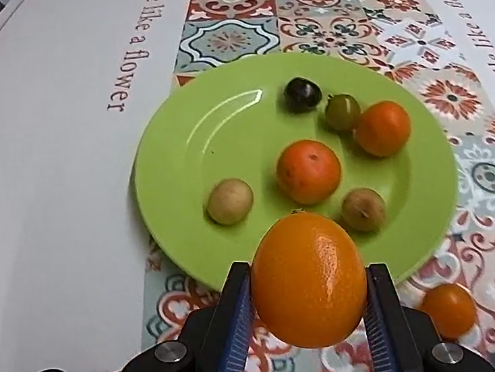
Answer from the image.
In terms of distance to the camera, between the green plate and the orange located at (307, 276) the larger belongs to the green plate.
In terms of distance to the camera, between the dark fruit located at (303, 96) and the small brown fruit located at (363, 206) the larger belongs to the dark fruit.
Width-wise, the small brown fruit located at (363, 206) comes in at 0.027 meters.
